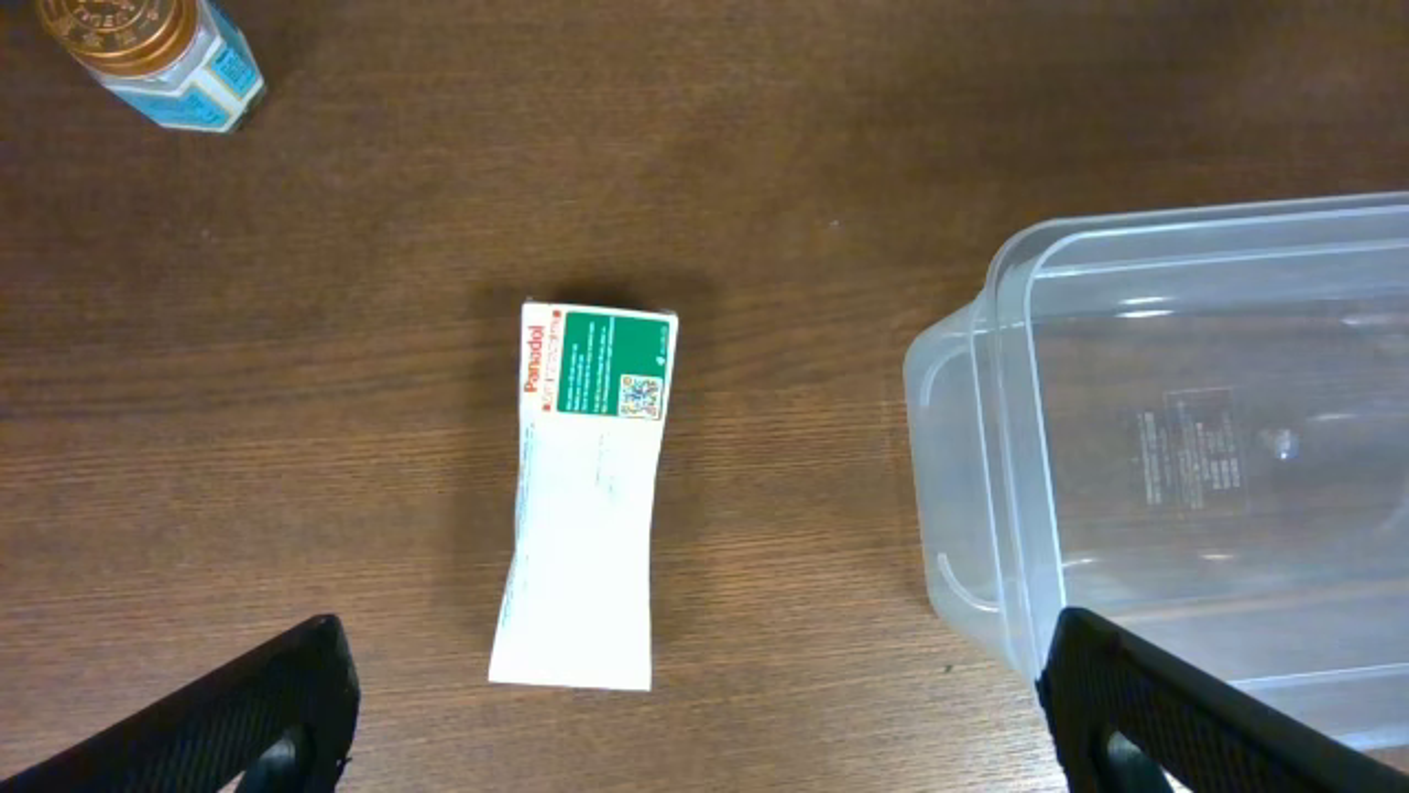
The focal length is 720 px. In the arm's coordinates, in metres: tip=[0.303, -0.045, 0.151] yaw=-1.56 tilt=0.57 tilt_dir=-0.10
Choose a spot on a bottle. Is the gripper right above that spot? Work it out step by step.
Bottle: pixel (159, 47)
Going straight down, the gripper lands at: (673, 544)
Error right in the image: about -0.158 m
Error up in the image: about 0.151 m
Image right, in the arm's axes = (cos(yaw), sin(yaw)) = (cos(-1.56), sin(-1.56)) = (0.011, -1.000)
Image up, in the arm's axes = (-sin(yaw), cos(yaw)) = (1.000, 0.011)
Move = error right * image right + error up * image up = -0.158 * (0.011, -1.000) + 0.151 * (1.000, 0.011) = (0.149, 0.160) m
New position = tip + move = (0.303, -0.045) + (0.149, 0.160) = (0.452, 0.115) m
Distance to move = sqrt(0.149^2 + 0.160^2) = 0.219 m
Lined up (within 0.02 m)? 0.219 >= 0.02, so no
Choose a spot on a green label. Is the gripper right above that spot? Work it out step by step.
Green label: pixel (613, 344)
Going straight down, the gripper lands at: (673, 544)
Error right in the image: about -0.021 m
Error up in the image: about 0.066 m
Image right, in the arm's axes = (cos(yaw), sin(yaw)) = (cos(-1.56), sin(-1.56)) = (0.011, -1.000)
Image up, in the arm's axes = (-sin(yaw), cos(yaw)) = (1.000, 0.011)
Move = error right * image right + error up * image up = -0.021 * (0.011, -1.000) + 0.066 * (1.000, 0.011) = (0.066, 0.022) m
New position = tip + move = (0.303, -0.045) + (0.066, 0.022) = (0.369, -0.023) m
Distance to move = sqrt(0.066^2 + 0.022^2) = 0.070 m
Lined up (within 0.02 m)? 0.070 >= 0.02, so no
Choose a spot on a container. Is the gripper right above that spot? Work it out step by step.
Container: pixel (1156, 395)
Going straight down, the gripper lands at: (673, 544)
Error right in the image: about 0.187 m
Error up in the image: about 0.056 m
Image right, in the arm's axes = (cos(yaw), sin(yaw)) = (cos(-1.56), sin(-1.56)) = (0.011, -1.000)
Image up, in the arm's axes = (-sin(yaw), cos(yaw)) = (1.000, 0.011)
Move = error right * image right + error up * image up = 0.187 * (0.011, -1.000) + 0.056 * (1.000, 0.011) = (0.058, -0.186) m
New position = tip + move = (0.303, -0.045) + (0.058, -0.186) = (0.361, -0.231) m
Distance to move = sqrt(0.058^2 + (-0.186)^2) = 0.195 m
Lined up (within 0.02 m)? 0.195 >= 0.02, so no
